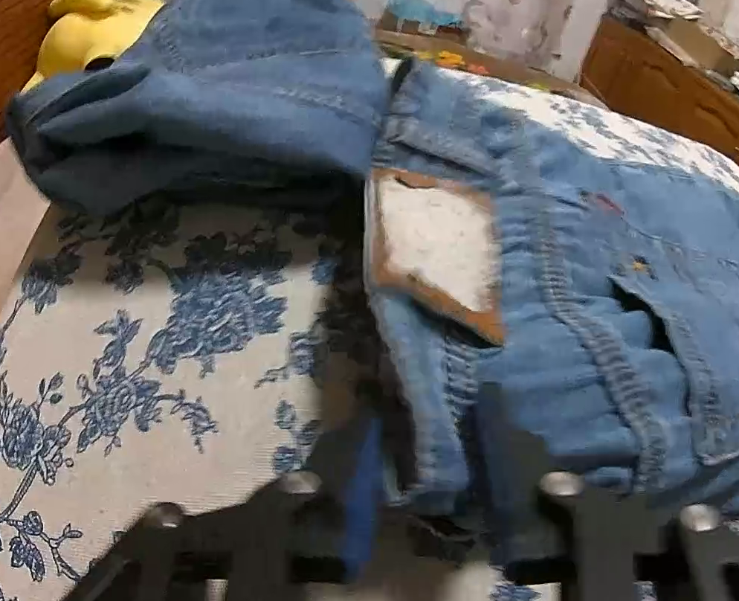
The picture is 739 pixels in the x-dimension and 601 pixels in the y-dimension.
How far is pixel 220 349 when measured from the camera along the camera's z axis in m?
0.151

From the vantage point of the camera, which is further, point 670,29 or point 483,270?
point 670,29

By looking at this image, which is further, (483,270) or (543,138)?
(543,138)

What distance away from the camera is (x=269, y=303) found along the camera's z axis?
16.8 centimetres

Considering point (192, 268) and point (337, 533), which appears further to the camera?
point (192, 268)

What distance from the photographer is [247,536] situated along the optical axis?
0.065m

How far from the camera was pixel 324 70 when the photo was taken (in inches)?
7.96

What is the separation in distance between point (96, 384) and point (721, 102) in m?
1.902

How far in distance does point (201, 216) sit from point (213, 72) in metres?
0.062

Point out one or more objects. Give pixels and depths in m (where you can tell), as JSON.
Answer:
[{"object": "bunched leg", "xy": [220, 108], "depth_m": 0.146}, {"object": "pants", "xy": [666, 271]}]

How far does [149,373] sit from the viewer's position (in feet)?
0.458

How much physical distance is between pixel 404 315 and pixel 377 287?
0.011 meters

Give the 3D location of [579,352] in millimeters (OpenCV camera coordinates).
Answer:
(60, 15, 122)

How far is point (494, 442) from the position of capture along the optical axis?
0.285ft

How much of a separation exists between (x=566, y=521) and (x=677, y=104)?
1.989 meters

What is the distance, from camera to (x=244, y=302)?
166 millimetres

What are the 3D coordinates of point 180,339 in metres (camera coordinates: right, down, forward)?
(-0.066, 0.014, 0.150)

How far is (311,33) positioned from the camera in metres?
0.239
